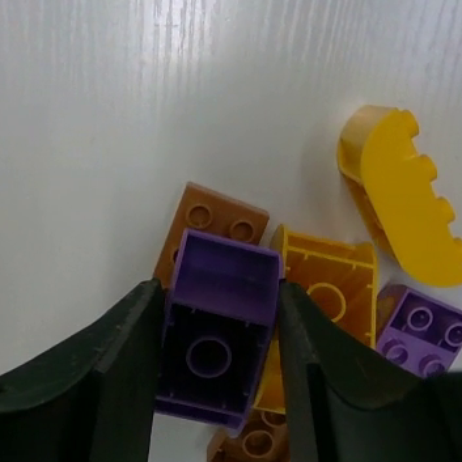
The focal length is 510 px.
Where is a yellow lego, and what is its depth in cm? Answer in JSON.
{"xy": [388, 177], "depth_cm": 16.0}
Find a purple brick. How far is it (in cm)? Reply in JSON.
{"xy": [221, 299], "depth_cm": 14.6}
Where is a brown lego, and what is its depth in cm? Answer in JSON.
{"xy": [207, 211], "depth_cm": 18.2}
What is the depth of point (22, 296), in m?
0.193
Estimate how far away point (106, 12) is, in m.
0.170
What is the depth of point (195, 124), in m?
0.181
